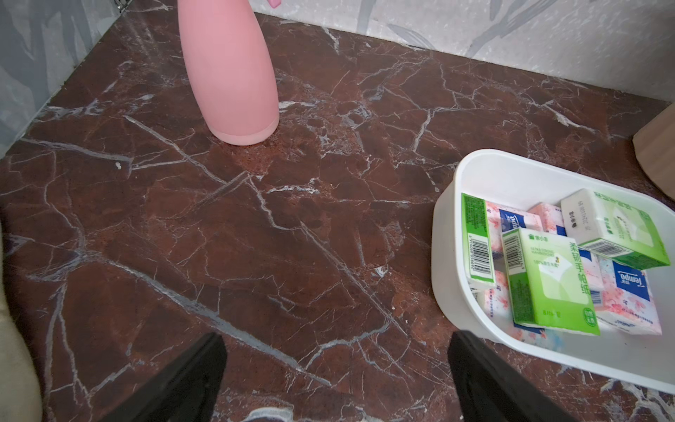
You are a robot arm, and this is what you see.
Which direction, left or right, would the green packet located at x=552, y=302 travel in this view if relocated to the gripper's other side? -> left
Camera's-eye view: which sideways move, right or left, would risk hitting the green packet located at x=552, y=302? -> right
